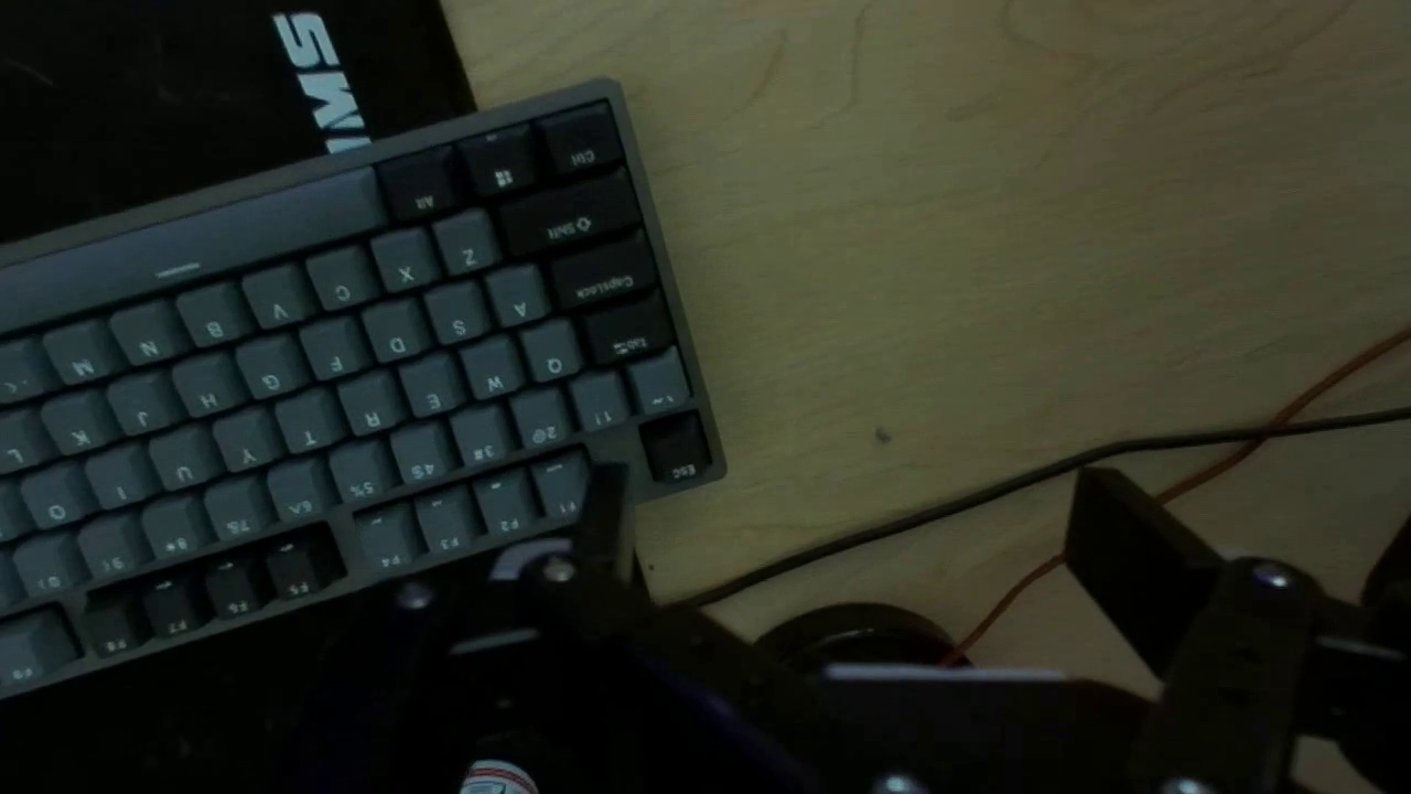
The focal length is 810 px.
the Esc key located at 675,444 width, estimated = 2.0 centimeters.
